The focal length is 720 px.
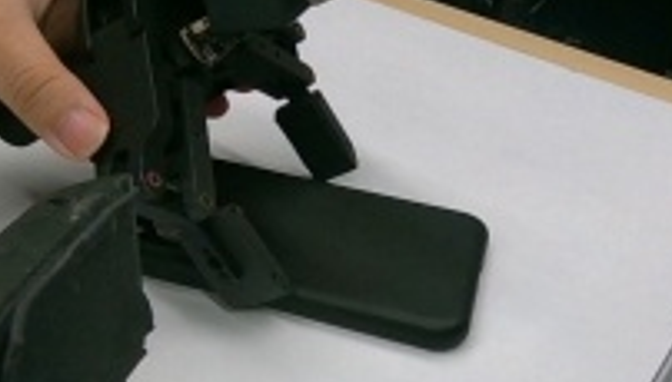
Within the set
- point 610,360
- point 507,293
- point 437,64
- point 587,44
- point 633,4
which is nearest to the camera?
point 610,360

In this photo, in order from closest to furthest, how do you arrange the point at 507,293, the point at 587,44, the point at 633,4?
the point at 507,293, the point at 633,4, the point at 587,44

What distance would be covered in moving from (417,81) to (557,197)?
0.137 m

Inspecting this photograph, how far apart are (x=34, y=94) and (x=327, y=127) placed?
0.132m

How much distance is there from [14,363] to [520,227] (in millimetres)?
277

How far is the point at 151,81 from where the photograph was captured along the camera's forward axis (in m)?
0.225

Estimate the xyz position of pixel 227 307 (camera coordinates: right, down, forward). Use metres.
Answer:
(-0.037, 0.040, 0.253)

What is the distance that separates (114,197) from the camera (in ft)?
0.295

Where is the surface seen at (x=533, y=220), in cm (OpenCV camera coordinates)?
(8.9, 1.3, 32.2)

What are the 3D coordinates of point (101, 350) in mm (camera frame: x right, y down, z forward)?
(-27, 18, 83)

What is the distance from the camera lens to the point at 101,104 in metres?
0.234

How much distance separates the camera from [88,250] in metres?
0.080

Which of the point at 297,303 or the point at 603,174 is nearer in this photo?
the point at 297,303

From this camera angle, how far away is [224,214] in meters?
0.241

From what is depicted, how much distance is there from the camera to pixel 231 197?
12.09 inches

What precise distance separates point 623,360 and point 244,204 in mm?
158

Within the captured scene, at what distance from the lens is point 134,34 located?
0.228 m

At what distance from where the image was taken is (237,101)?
1.323 feet

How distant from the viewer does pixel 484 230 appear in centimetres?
29.8

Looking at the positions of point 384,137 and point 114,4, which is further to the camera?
point 384,137

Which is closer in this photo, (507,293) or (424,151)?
(507,293)

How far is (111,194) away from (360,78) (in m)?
0.360
